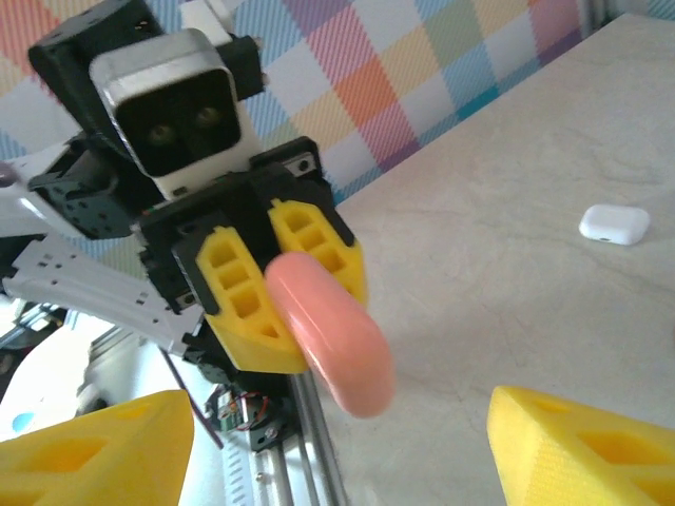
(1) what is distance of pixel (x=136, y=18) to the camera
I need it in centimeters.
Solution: 20.8
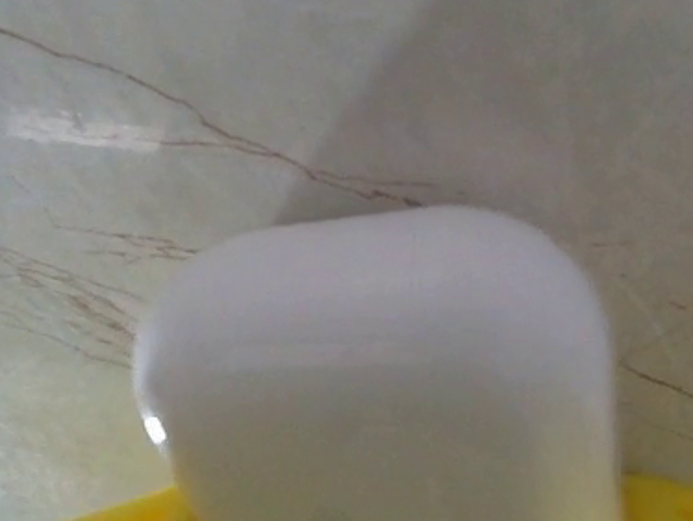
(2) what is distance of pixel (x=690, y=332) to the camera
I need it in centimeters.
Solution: 7.4
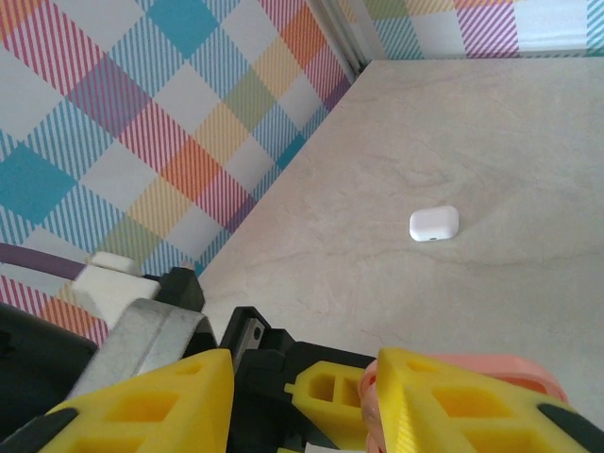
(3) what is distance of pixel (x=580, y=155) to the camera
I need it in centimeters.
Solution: 42.6
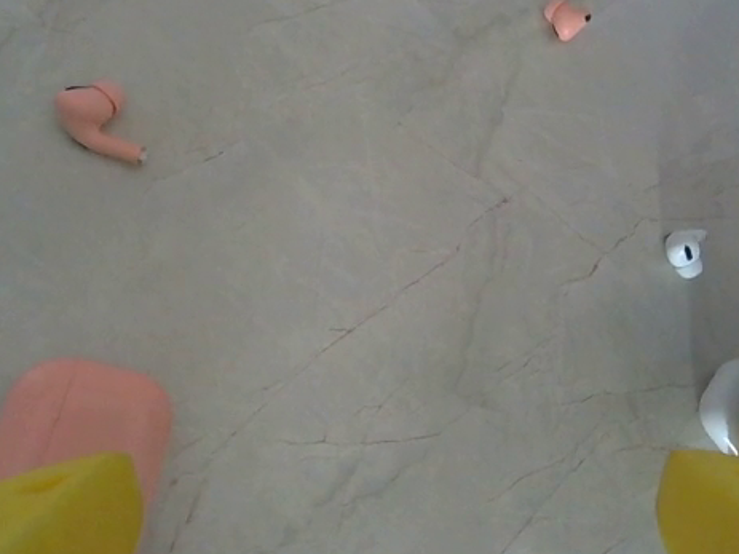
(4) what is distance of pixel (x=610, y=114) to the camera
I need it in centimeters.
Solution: 31.7
